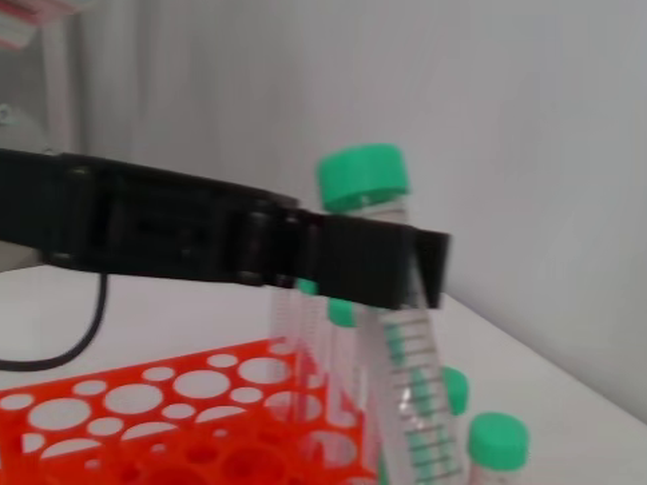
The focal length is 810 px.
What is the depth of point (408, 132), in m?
0.680
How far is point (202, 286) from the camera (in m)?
0.641
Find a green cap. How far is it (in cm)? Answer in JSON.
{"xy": [497, 445], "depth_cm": 28.1}
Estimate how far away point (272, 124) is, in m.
0.874
